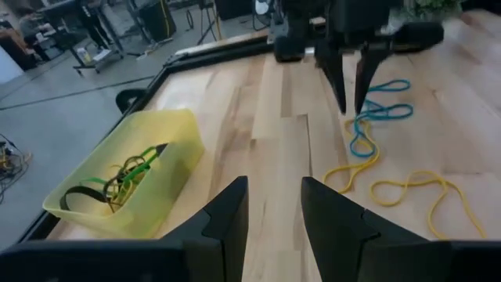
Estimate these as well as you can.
In the pointing direction, the distance still to close between the jaws and the yellow bin near (150, 128) is 299 millimeters.
To center on the yellow bin near (150, 128), the arm must translate left.
